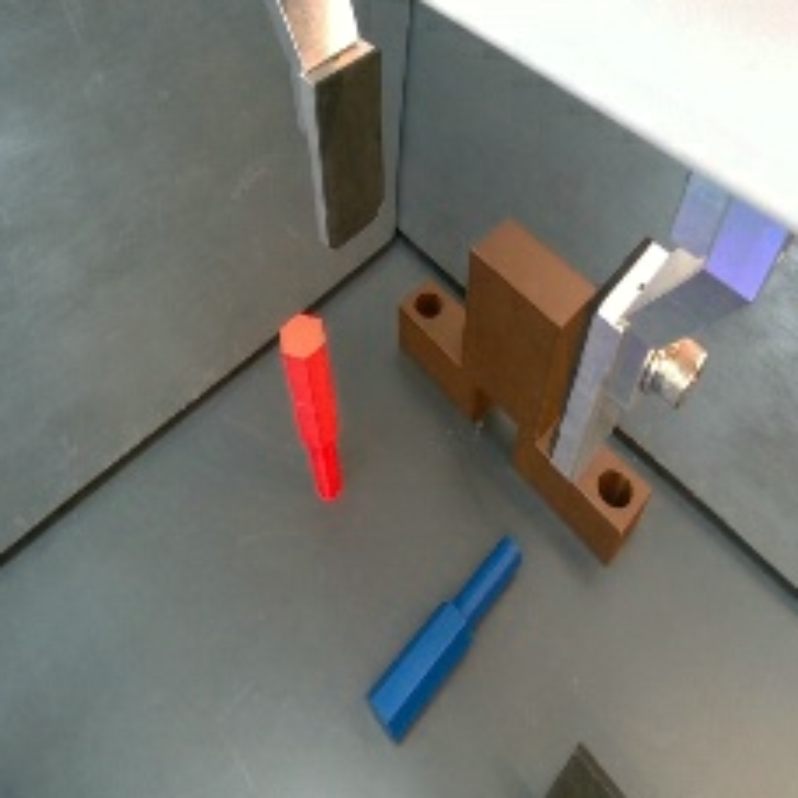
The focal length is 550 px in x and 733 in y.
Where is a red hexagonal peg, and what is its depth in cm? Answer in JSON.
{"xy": [313, 404], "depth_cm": 27.3}
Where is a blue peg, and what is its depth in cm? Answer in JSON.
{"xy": [446, 642], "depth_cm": 27.3}
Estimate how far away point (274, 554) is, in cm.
31.8
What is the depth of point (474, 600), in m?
0.287
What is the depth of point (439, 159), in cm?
42.2
